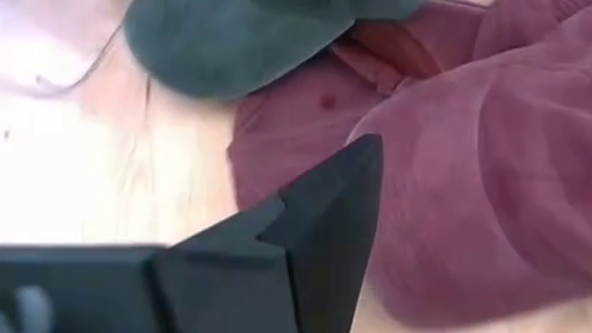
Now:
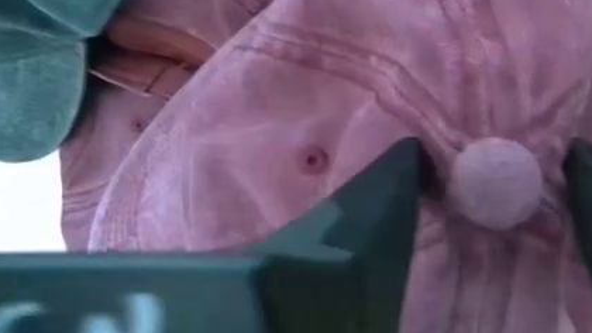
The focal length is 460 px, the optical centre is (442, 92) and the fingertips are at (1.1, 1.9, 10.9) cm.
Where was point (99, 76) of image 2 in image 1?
[334, 52]
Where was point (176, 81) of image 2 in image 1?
[392, 78]
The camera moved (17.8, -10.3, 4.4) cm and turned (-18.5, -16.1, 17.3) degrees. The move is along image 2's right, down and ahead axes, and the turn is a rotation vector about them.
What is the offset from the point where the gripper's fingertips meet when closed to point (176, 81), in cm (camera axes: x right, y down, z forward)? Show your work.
In image 1: (392, 78)
Lens distortion: small
With the camera's turn undone = (392, 78) rotated by (18.5, 16.1, -17.3) degrees = (496, -80)
Parallax in x = 496 - 176 = 320 px
Pixels from centre = 496 - 442 = 54 px
Depth = (focal length * move right - pixels from centre * move ahead) / parallax = (460 * 17.8 - 54 * 4.4) / 320 = (8188 - 237.6) / 320 = 7950.4 / 320 = 24.8 cm
Right of the camera = (x - centre x) * depth / focal length = (176 - 442) * 24.8 / 460 = -14.3 cm
Down from the camera = (y - centre y) * depth / focal length = (81 - 92) * 24.8 / 460 = -0.6 cm
Offset = (right, down, depth) - fingertips = (-14.3, -0.6, 24.8) - (1.1, 1.9, 10.9) = (-15.4, -2.5, 13.9) cm
Is that point where the fingertips would close? no
